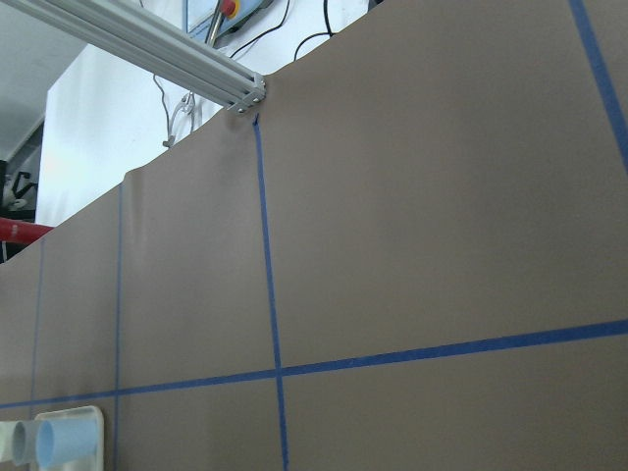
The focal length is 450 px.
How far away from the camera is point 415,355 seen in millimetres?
431

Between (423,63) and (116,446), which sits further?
(116,446)

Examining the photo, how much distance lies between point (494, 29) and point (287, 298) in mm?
362

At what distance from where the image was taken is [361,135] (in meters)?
0.52

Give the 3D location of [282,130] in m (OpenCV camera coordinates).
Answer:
(-0.044, -0.139, 0.610)

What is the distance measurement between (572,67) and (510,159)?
0.09m

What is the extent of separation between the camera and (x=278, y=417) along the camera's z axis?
1.739 feet

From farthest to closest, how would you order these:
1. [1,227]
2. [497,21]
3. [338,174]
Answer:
[1,227]
[338,174]
[497,21]

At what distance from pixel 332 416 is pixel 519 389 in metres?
0.20

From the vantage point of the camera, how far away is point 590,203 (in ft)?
1.17

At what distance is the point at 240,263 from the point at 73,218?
2.024 ft

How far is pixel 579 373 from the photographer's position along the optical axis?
0.34 meters

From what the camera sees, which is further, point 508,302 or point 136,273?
point 136,273

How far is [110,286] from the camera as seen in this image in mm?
860

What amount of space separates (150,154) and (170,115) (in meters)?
0.10

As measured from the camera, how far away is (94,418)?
2.612ft

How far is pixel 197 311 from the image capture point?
0.67m

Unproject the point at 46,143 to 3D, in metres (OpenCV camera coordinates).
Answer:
(-0.927, -0.312, 1.564)

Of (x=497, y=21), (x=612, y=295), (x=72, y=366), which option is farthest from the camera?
(x=72, y=366)

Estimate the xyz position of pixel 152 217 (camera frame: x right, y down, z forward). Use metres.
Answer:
(-0.286, -0.030, 0.799)

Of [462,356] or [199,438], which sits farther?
[199,438]

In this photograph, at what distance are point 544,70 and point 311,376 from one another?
0.38 metres

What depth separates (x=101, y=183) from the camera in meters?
1.21
